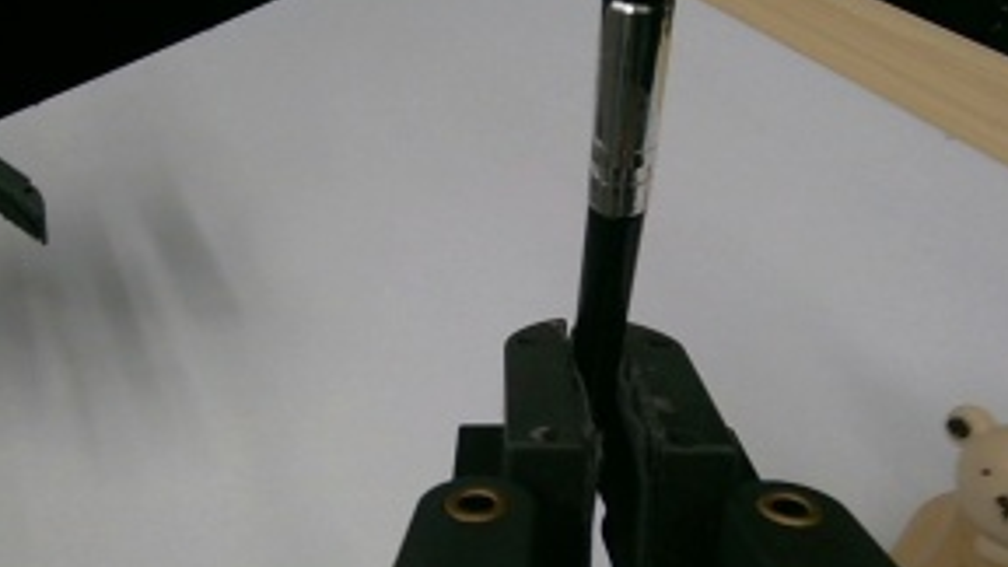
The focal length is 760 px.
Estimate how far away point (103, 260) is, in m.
0.400
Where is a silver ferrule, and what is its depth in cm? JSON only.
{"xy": [638, 22], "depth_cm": 6.9}
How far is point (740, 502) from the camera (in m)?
0.072
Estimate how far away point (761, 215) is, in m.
0.340
